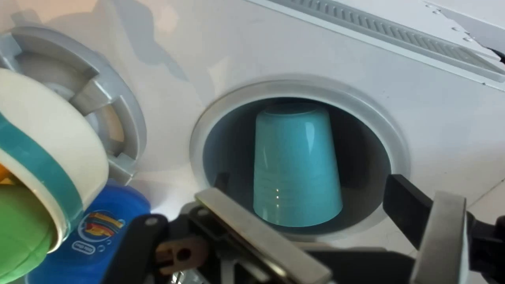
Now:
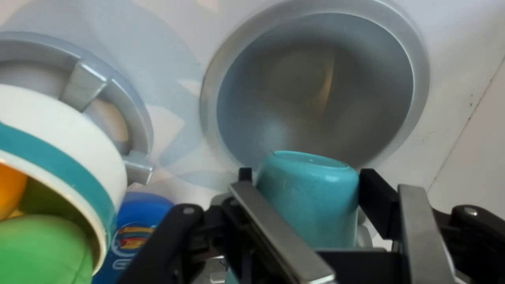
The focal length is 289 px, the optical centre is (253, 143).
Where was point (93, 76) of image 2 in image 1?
[101, 93]
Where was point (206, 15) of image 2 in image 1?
[214, 72]
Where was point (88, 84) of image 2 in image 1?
[95, 97]
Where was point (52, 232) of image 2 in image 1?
[23, 211]
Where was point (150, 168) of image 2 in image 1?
[131, 174]
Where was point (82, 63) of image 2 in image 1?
[96, 80]
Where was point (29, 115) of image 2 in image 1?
[34, 116]
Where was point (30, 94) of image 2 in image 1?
[43, 94]
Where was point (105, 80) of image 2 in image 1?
[110, 98]
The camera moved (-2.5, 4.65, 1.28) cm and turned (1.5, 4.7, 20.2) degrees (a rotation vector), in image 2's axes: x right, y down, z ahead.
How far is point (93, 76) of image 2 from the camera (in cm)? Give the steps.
Match in image 1: (101, 93)
Lens distortion: small
With the camera's turn undone = (101, 93) rotated by (-1.5, -4.7, -20.2) degrees = (63, 161)
Disparity in y = 161 - 76 = 85 px
Pixels from centre = 161 - 143 = 18 px
Depth = (focal length * move down - pixels from centre * move ahead) / disparity = (289 * 4.65 - 18 * 1.28) / 85 = (1343.85 - 23.04) / 85 = 1320.81 / 85 = 15.5 cm
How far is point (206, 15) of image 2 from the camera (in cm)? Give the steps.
Match in image 1: (214, 72)
Lens distortion: small
With the camera's turn undone = (214, 72) rotated by (-1.5, -4.7, -20.2) degrees = (169, 101)
Disparity in y = 101 - 15 = 86 px
Pixels from centre = 101 - 143 = -42 px
Depth = (focal length * move down - pixels from centre * move ahead) / disparity = (289 * 4.65 - (-42) * 1.28) / 86 = (1343.85 - (-53.76)) / 86 = 1397.61 / 86 = 16.3 cm
